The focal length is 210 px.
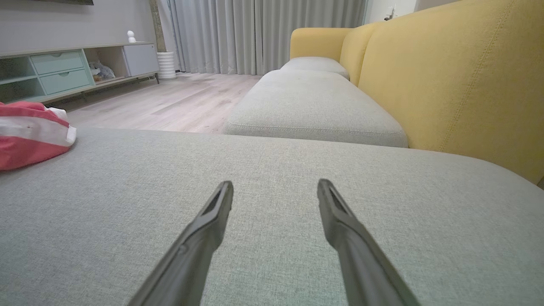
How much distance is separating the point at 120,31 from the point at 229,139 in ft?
10.243

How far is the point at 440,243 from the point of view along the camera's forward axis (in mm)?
203

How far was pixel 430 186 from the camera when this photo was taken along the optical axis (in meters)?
0.286

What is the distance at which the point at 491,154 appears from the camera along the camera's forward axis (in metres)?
0.481

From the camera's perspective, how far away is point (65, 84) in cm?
168.8

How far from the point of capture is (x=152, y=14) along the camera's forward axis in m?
2.720

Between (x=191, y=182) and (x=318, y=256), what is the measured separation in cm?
18.0

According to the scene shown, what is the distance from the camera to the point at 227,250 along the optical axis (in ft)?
0.626

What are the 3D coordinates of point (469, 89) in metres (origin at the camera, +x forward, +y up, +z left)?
(0.444, 0.178, -0.436)

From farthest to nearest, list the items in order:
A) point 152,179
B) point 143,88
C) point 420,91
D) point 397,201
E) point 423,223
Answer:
point 143,88, point 420,91, point 152,179, point 397,201, point 423,223

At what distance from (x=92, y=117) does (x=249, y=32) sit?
258.7cm

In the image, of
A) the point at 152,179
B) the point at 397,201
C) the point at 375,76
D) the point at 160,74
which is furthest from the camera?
the point at 160,74

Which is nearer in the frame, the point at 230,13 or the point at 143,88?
the point at 143,88

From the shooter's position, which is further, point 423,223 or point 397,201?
point 397,201

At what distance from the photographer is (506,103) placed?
0.421 meters

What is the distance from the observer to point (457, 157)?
39.9cm

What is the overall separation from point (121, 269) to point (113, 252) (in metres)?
0.022

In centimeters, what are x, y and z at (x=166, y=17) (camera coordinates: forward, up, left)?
(319.9, 239.2, 166.0)

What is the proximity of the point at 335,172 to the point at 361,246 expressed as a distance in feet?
0.803

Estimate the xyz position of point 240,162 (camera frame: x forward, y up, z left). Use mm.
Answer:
(318, 11, 48)

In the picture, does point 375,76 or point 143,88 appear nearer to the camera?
point 375,76

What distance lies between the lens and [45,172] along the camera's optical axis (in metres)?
0.297

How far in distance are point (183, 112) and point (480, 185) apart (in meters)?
1.889
